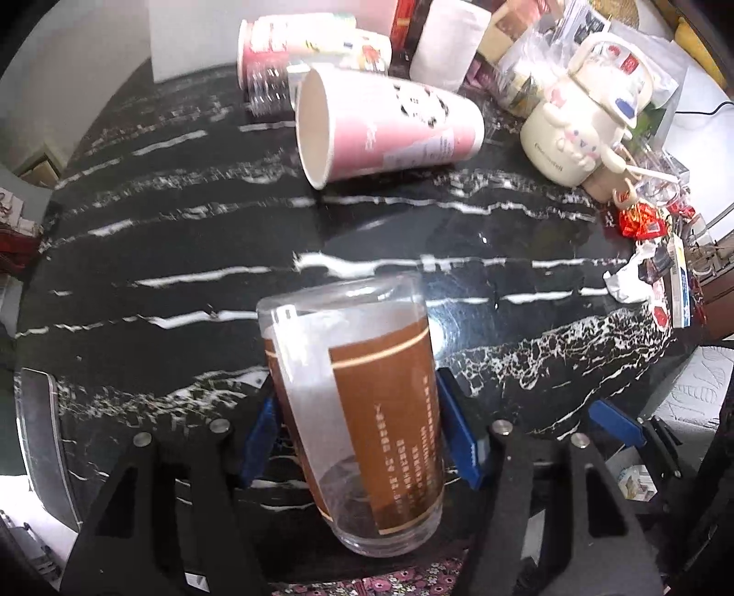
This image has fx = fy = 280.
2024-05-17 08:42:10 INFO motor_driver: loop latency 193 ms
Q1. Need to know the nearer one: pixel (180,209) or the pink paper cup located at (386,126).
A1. The pink paper cup located at (386,126).

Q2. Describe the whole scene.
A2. A clear cup with a brown panel sits between the blue pads of a black gripper, over a dark, white-veined tabletop. A pink and white cup lies on its side further back, near other cups and a cream-colored container with a cartoon character. The right side of the table is cluttered with small items and wrappers, and a dark phone-like object lies at the left edge.

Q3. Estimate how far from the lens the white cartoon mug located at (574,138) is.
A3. 0.181 m.

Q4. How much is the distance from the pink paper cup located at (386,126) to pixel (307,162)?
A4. 0.076 m.

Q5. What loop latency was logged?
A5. 193 ms

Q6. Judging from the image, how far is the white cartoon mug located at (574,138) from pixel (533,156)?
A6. 0.069 m.

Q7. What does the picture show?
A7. A gripper with blue pads is around a clear cup with a brown printed panel, above a black table with white veins and various items on it.

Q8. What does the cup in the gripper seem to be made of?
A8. Clear plastic or glass

